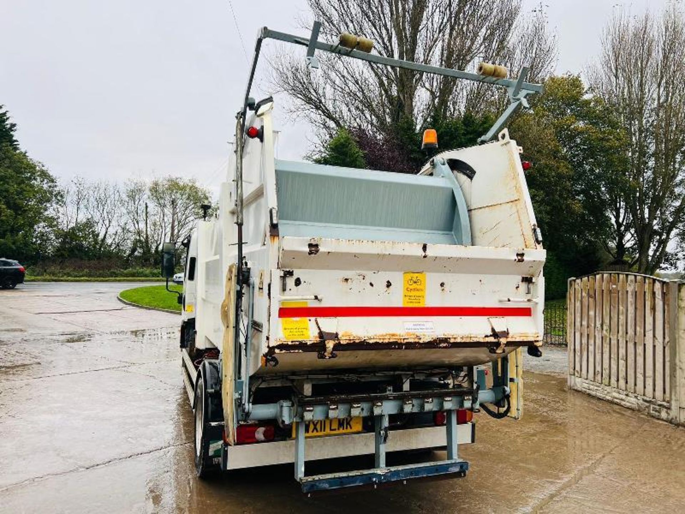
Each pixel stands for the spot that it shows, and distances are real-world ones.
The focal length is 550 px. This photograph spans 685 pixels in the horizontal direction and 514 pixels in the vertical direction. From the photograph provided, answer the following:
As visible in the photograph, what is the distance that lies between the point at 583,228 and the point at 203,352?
19.8 meters

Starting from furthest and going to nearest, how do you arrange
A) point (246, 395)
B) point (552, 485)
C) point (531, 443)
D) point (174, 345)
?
1. point (174, 345)
2. point (531, 443)
3. point (552, 485)
4. point (246, 395)

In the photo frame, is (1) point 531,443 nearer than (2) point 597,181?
Yes

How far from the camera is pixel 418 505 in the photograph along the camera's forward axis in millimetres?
3900

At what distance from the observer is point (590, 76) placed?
73.3 ft

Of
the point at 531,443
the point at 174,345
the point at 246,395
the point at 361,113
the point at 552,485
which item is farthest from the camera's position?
the point at 361,113

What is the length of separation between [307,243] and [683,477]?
3.70 metres

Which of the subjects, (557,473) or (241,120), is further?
(557,473)

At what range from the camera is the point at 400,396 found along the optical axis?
3.47 meters

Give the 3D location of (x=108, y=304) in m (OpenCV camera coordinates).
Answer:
(-8.07, 1.63, 19.02)

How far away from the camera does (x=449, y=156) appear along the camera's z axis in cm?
453

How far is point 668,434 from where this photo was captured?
5.48m

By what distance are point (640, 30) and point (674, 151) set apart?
4.70 m

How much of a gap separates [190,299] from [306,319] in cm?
382

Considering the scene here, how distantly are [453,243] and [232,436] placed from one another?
7.27ft

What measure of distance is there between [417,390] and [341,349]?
948 mm

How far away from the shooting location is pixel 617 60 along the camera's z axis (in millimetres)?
21094

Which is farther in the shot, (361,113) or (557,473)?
(361,113)

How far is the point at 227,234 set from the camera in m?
4.30

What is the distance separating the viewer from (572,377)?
7332 mm

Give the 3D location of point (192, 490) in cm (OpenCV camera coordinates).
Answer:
(-111, 172, 407)

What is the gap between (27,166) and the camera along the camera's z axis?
3300cm

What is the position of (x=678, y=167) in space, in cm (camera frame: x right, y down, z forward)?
(1262, -337, 2070)
